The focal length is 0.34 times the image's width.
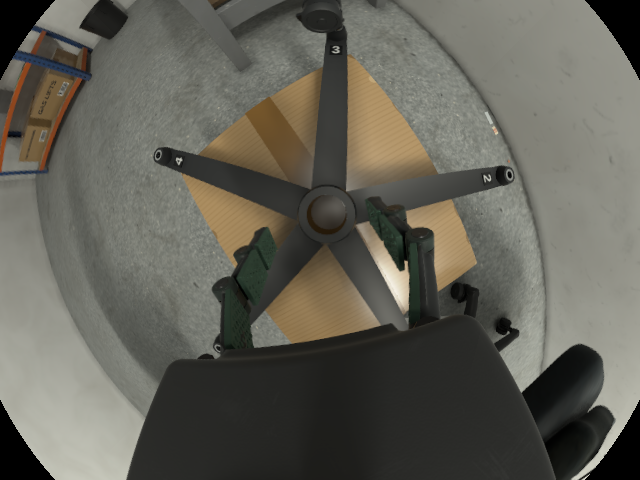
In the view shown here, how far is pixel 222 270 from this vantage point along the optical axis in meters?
0.583

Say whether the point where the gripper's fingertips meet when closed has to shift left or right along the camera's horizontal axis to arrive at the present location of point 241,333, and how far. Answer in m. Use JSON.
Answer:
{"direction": "left", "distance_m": 0.037}

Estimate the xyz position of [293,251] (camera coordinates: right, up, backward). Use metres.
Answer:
(-0.034, -0.015, -0.276)

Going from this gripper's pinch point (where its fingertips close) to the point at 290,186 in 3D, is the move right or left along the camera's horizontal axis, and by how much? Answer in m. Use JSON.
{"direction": "left", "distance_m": 0.036}

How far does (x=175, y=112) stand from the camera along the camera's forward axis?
0.505 meters

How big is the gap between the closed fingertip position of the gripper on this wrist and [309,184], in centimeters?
15.6

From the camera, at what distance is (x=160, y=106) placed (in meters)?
0.503

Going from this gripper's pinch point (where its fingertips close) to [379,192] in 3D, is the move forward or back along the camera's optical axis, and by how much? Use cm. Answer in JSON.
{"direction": "forward", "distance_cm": 8.3}

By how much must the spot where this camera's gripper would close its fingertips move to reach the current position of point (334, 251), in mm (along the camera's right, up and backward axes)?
(19, -20, -98)

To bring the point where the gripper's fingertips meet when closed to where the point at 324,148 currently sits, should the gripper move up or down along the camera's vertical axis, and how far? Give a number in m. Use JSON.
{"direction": "up", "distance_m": 0.108}

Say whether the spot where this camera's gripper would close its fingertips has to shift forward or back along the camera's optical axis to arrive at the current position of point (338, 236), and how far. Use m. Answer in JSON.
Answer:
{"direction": "forward", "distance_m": 0.080}

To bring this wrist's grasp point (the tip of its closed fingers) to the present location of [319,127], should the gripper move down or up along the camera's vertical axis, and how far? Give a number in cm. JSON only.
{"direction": "up", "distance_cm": 13.6}

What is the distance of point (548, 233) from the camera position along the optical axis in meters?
0.426

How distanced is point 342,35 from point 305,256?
317 millimetres

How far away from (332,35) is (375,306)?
387 millimetres

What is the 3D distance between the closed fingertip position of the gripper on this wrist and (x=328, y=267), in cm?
16.3

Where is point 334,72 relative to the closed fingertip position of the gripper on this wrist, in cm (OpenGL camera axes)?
(2.0, 21.9, -5.7)

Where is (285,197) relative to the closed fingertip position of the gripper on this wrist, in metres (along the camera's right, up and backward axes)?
(-0.043, 0.048, -0.095)

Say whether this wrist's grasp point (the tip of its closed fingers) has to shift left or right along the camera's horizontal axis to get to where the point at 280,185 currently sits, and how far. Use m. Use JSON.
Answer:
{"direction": "left", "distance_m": 0.049}

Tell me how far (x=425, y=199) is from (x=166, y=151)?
375mm
